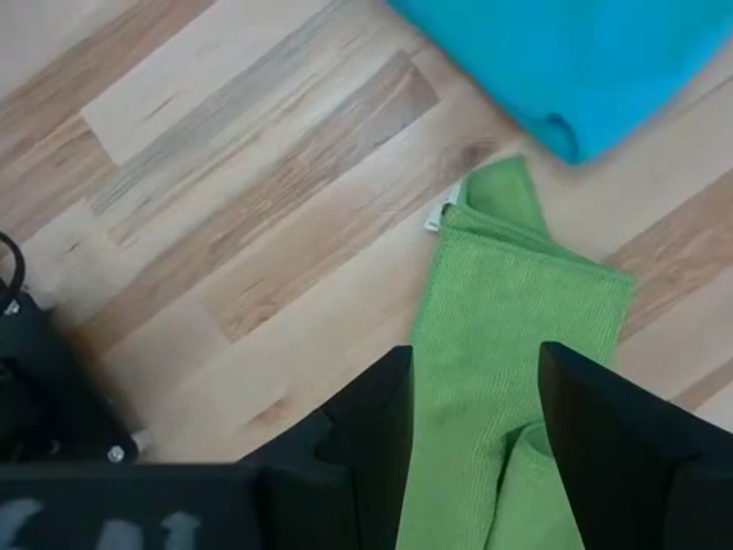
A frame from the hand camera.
**Question:** From which side should air be blown at the green towel near 516,295 to move it toward the photo's middle, right or left?
**Answer:** right

**Question:** With the gripper at the image centre, which of its sides is less likely to bump the green towel near 516,295, right or left?
**Answer:** left

